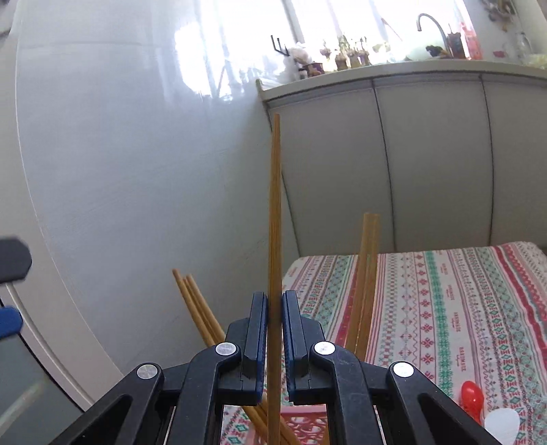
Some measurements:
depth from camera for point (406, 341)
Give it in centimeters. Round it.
Approx. 28 cm.
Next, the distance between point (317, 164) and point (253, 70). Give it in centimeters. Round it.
Approx. 42 cm.
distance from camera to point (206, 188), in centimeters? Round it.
Approx. 55 cm.
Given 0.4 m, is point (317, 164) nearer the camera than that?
Nope.
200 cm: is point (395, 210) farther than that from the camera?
Nope.
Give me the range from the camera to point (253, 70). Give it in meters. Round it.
Approx. 0.74 m.
